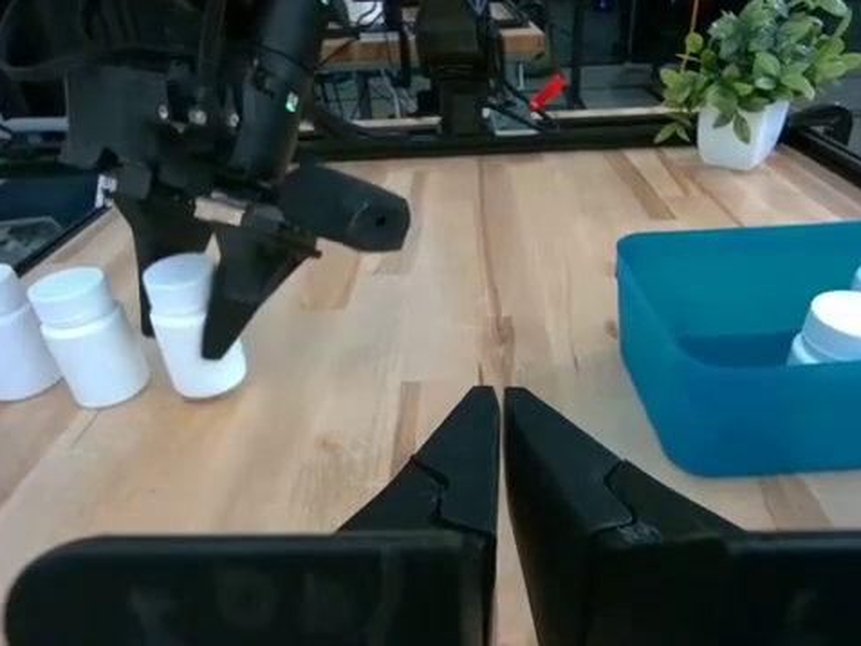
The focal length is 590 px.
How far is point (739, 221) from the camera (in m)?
0.50
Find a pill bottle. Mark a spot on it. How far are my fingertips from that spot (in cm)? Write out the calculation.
Where the fingertips would meet: pixel (513, 416), depth ≈ 10.9 cm
Pill bottle: pixel (179, 276), depth ≈ 29.6 cm
Forward = object depth − fingertip depth = 29.6 − 10.9 = 18.7 cm
Right of the fingertips ≈ -15.0 cm
Down from the fingertips ≈ -3.8 cm
Straight-line distance = √(forward² + right² + down²) = √(18.7² + (-15.0)² + (-3.8)²) = 24.3 cm
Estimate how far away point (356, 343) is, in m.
0.37
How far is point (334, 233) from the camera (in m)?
0.27
